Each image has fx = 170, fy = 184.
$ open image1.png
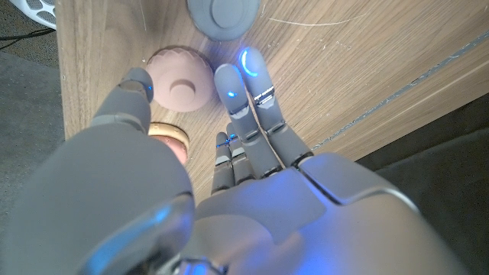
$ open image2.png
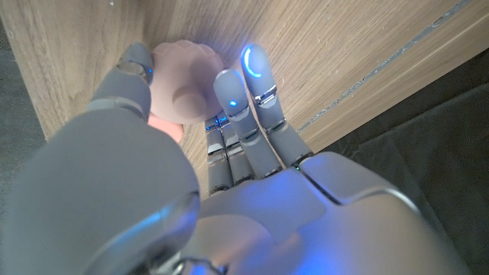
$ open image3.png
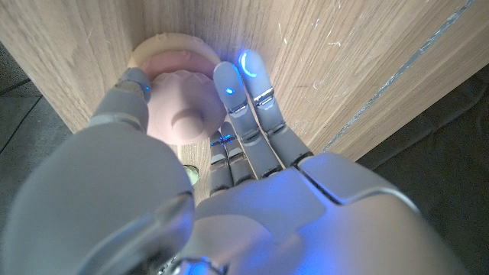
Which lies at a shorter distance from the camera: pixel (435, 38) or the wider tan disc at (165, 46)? wider tan disc at (165, 46)
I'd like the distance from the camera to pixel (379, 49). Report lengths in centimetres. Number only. 22.8
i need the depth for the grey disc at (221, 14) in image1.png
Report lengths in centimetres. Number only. 13.5
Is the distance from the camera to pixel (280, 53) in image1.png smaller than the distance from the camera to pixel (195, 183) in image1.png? yes
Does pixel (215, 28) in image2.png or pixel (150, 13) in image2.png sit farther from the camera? pixel (215, 28) in image2.png
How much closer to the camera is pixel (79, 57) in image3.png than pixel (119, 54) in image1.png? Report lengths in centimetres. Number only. 3.0
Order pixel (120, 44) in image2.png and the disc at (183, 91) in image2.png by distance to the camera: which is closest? disc at (183, 91) in image2.png
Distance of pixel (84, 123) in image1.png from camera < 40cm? yes
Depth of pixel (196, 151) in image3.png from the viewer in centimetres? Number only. 28.2
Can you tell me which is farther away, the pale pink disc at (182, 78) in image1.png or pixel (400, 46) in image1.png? pixel (400, 46) in image1.png
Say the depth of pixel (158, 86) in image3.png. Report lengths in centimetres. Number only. 12.0
